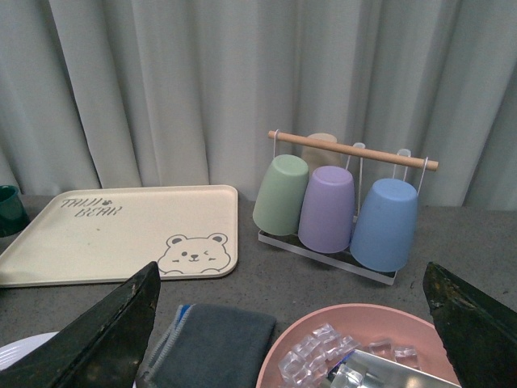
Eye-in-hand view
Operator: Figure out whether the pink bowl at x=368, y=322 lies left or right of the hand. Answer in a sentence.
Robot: The lateral correction needed for the pink bowl at x=368, y=322 is to the right.
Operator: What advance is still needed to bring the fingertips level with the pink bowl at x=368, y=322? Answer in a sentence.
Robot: Only counting the approach direction, the pink bowl at x=368, y=322 is forward of the fingertip plane by 5 in.
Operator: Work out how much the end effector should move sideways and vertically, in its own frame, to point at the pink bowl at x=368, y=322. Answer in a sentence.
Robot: In the end effector's frame, pointing the fingers straight at the pink bowl at x=368, y=322 calls for a shift of 4 in to the right and 8 in down.
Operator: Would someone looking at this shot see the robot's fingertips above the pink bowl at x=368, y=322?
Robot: Yes.
